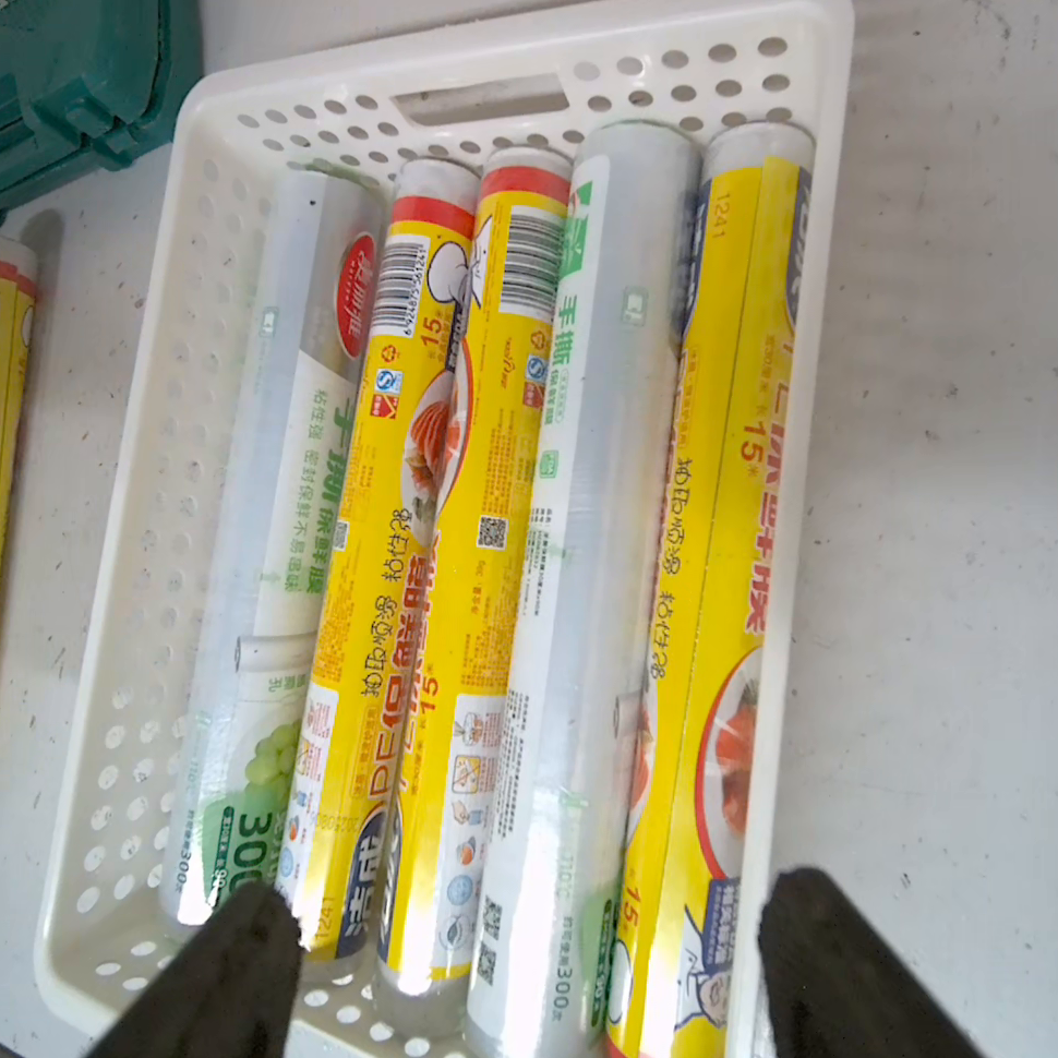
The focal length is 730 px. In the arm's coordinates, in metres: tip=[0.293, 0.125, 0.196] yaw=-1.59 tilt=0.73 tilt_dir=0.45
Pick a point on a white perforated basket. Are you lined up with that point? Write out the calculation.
White perforated basket: pixel (720, 55)
Going straight down, the gripper lands at: (688, 763)
Error right in the image ≈ 0.022 m
Error up in the image ≈ 0.205 m
Image right, in the arm's axes = (cos(yaw), sin(yaw)) = (cos(-1.59), sin(-1.59)) = (-0.019, -1.000)
Image up, in the arm's axes = (-sin(yaw), cos(yaw)) = (1.000, -0.019)
Move = error right * image right + error up * image up = 0.022 * (-0.019, -1.000) + 0.205 * (1.000, -0.019) = (0.205, -0.026) m
Target = tip + move = (0.293, 0.125) + (0.205, -0.026) = (0.498, 0.099) m
Length of the move = sqrt(0.205^2 + (-0.026)^2) = 0.207 m
Lined up (within 0.02 m)? 0.207 >= 0.02, so no
